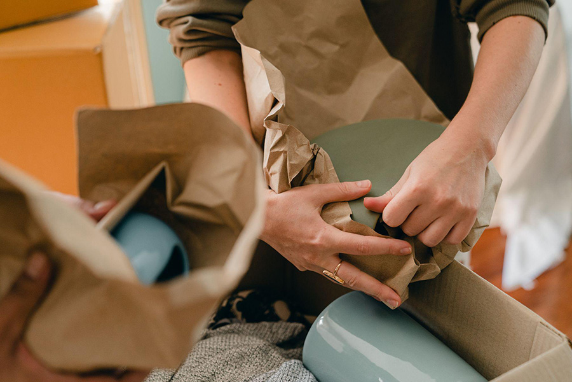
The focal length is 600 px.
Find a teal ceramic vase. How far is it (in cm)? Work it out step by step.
Location: (151, 247)
Opposite edges: (122, 219), (182, 275)
Size in pixels = √((182 - 122)² + (275 - 219)²) = 82 px
True size ≈ 7.8 cm
Depth = focal length × true size / size in pixels = 600 × 7.8 / 82 = 57.1 cm
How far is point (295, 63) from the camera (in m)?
0.962
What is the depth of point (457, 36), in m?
1.085
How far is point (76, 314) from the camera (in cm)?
51.0
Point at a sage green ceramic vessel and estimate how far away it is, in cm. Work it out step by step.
Location: (376, 154)
Opposite edges: (338, 177), (429, 122)
Size in pixels = √((429 - 338)² + (177 - 122)²) = 106 px
True size ≈ 16.3 cm
Depth = focal length × true size / size in pixels = 600 × 16.3 / 106 = 92.3 cm
